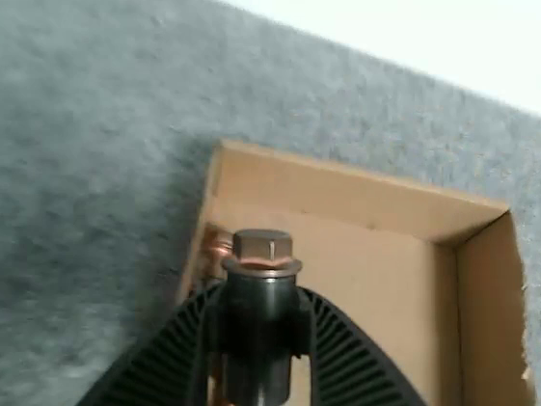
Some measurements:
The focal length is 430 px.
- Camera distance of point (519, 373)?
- 20.1 cm
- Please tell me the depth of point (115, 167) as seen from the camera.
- 26.7 cm
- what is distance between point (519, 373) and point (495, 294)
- 4.4 cm
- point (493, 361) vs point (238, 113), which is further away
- point (238, 113)
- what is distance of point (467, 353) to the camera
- 24.0 cm
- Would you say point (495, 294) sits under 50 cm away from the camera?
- yes
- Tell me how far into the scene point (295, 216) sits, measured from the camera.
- 27.3 cm
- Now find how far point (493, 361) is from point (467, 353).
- 2.3 cm
